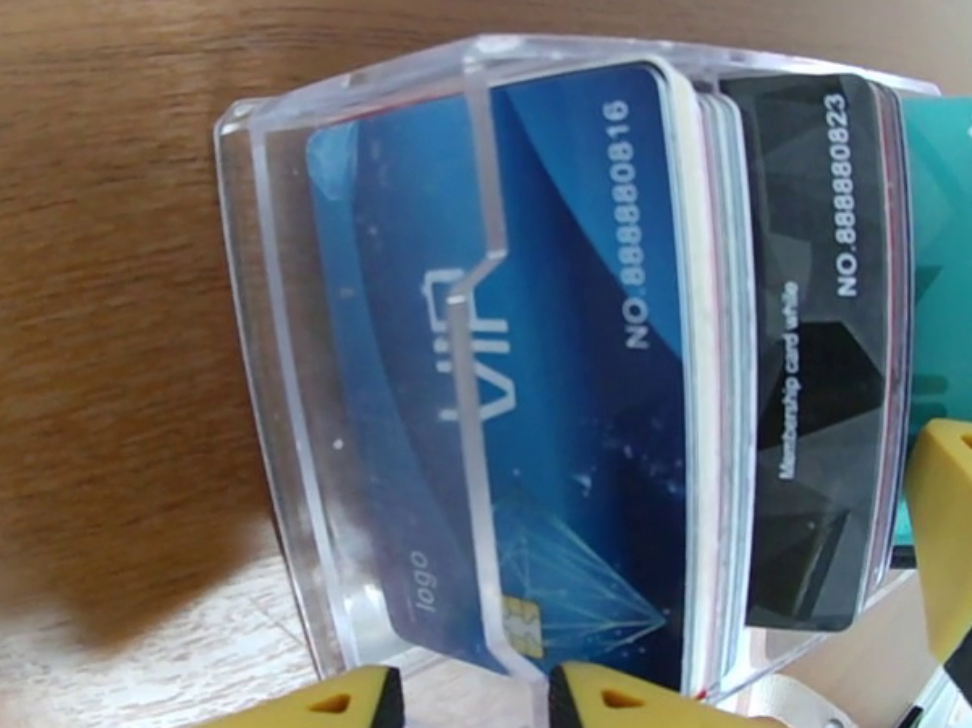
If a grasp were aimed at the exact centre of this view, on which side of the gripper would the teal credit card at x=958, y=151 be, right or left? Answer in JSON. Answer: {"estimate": "right"}
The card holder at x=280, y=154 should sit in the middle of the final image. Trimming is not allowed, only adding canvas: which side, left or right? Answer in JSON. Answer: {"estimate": "left"}
